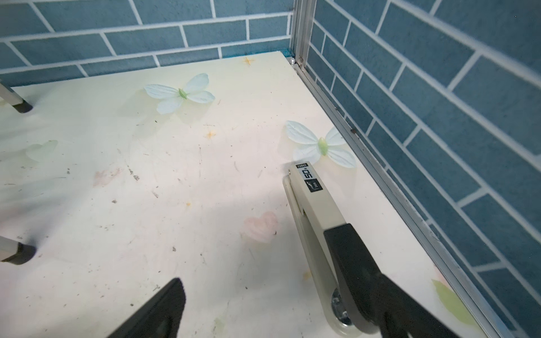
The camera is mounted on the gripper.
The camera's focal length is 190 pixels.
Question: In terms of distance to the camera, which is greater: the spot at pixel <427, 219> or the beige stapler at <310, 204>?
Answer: spot at pixel <427, 219>

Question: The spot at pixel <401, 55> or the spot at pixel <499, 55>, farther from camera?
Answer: spot at pixel <401, 55>

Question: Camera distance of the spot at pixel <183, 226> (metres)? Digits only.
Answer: 0.202

